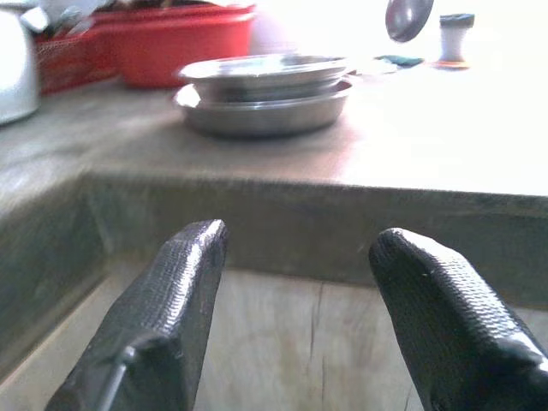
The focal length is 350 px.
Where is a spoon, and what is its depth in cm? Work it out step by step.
Position in the image: (406, 17)
Edge pixels: (385, 20), (425, 20)
Apparent span = 425 − 385 = 40 px
Real span ≈ 7.0 cm
Depth = focal length × real span / apparent span = 350 × 7.0 / 40 = 61.2 cm
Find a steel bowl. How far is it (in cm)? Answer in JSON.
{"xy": [267, 77], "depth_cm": 24.3}
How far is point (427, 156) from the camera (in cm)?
23.3
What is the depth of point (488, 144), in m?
0.249
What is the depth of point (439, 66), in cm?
57.2
